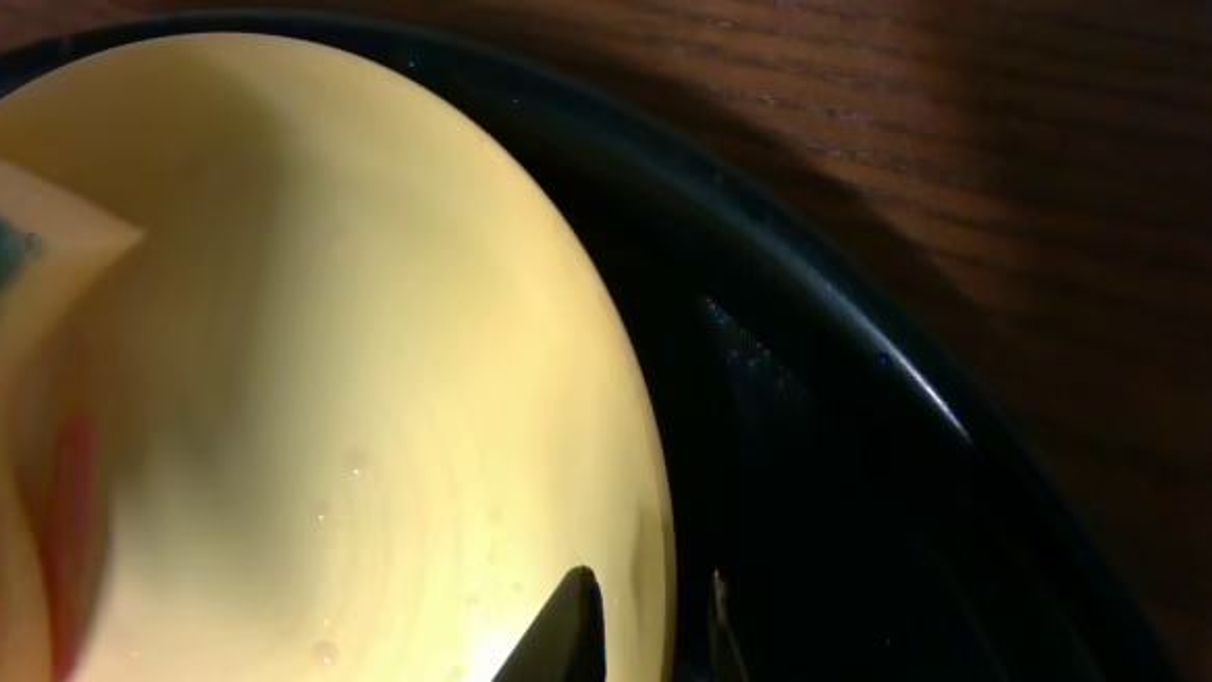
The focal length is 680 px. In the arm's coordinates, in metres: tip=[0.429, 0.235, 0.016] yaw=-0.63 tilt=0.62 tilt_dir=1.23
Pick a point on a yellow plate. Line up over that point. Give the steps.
Yellow plate: pixel (350, 375)
Where the gripper would land: (637, 614)
Gap right in the image: about -0.059 m
Gap up in the image: about 0.039 m
Image right, in the arm's axes = (cos(yaw), sin(yaw)) = (cos(-0.63), sin(-0.63)) = (0.808, -0.589)
Image up, in the arm's axes = (-sin(yaw), cos(yaw)) = (0.589, 0.808)
Move = gap right * image right + gap up * image up = -0.059 * (0.808, -0.589) + 0.039 * (0.589, 0.808) = (-0.025, 0.066) m
Target = tip + move = (0.429, 0.235) + (-0.025, 0.066) = (0.404, 0.301) m
Length of the move = sqrt((-0.025)^2 + 0.066^2) = 0.071 m
Lined up already (within 0.02 m)? 0.071 >= 0.02, so no
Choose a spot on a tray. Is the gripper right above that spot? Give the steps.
Tray: pixel (870, 479)
Where the gripper would land: (637, 614)
Gap right in the image: about 0.035 m
Gap up in the image: about 0.020 m
Image right, in the arm's axes = (cos(yaw), sin(yaw)) = (cos(-0.63), sin(-0.63)) = (0.808, -0.589)
Image up, in the arm's axes = (-sin(yaw), cos(yaw)) = (0.589, 0.808)
Move = gap right * image right + gap up * image up = 0.035 * (0.808, -0.589) + 0.020 * (0.589, 0.808) = (0.040, -0.004) m
Target = tip + move = (0.429, 0.235) + (0.040, -0.004) = (0.469, 0.231) m
Length of the move = sqrt(0.040^2 + (-0.004)^2) = 0.040 m
Lined up (within 0.02 m)? 0.040 >= 0.02, so no
